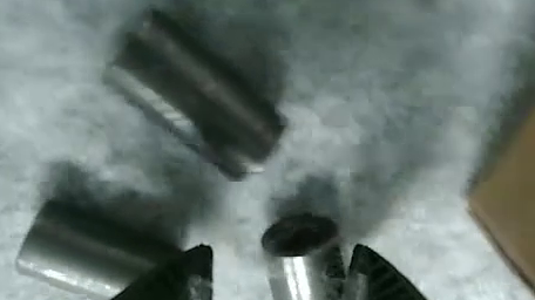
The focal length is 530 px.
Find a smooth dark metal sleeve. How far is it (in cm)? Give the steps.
Pixel: (85, 253)
Opposite edges: (84, 294), (112, 221)
Size in pixels = √((112 − 84)² + (294 − 221)²) = 78 px
Real size ≈ 1.7 cm
Distance from the camera = focal length × real size / size in pixels = 530 × 1.7 / 78 = 11.6 cm
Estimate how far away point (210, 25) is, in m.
0.110
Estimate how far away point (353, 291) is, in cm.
11.4
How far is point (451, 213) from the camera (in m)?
0.129
